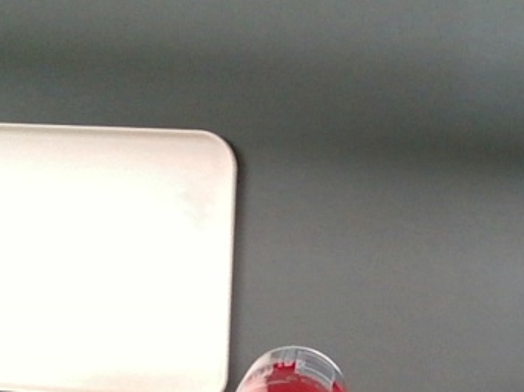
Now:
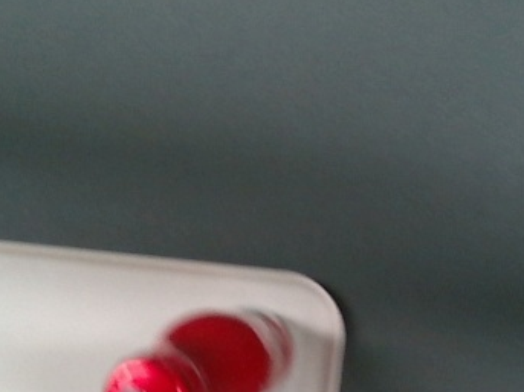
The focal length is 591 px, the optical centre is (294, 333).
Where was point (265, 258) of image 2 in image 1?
[184, 123]
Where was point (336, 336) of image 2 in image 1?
[232, 169]
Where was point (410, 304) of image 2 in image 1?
[277, 146]
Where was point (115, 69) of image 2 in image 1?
[79, 3]
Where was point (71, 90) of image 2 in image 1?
[51, 19]
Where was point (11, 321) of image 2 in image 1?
[26, 175]
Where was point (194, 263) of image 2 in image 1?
[140, 128]
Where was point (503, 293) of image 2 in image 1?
[335, 135]
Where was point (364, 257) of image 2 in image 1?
[246, 117]
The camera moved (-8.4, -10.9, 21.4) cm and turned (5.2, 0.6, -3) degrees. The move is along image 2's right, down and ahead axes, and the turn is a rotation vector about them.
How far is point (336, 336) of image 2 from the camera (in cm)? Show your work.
In image 1: (232, 169)
Lens distortion: small
Corrected for the turn = (232, 169) rotated by (-5.2, -0.6, 3) degrees = (234, 222)
Disparity in y = 222 − 336 = -114 px
Pixels from centre = 222 − 333 = -111 px
Depth = (focal length × move down − pixels from centre × move ahead) ÷ disparity = (591 × (-10.9) − (-111) × 21.4) ÷ (-114) = (-6441.9 − (-2375.4)) ÷ (-114) = -4066.5 ÷ (-114) = 35.7 cm
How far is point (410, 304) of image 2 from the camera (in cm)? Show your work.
In image 1: (277, 146)
Lens distortion: small
Corrected for the turn = (277, 146) rotated by (-5.2, -0.6, 3) degrees = (279, 203)
Disparity in x = 279 − 410 = -131 px
Pixels from centre = 279 − 294 = -15 px
Depth = (focal length × move right − pixels from centre × move ahead) ÷ disparity = (591 × (-8.4) − (-15) × 21.4) ÷ (-131) = (-4964.4 − (-321)) ÷ (-131) = -4643.4 ÷ (-131) = 35.4 cm
